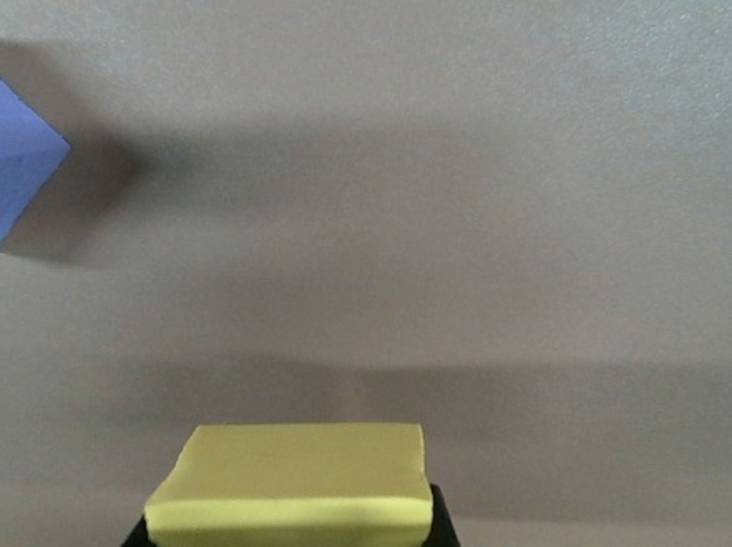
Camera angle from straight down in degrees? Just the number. 18
